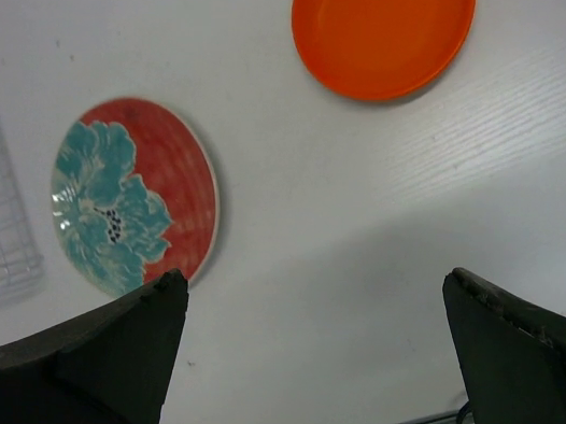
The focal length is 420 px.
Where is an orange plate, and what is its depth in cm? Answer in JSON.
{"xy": [382, 16], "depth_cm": 35.4}
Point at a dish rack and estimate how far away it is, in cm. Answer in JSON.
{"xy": [4, 255], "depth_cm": 53.5}
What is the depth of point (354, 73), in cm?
36.2
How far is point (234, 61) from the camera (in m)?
0.413
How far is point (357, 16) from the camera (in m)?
0.360
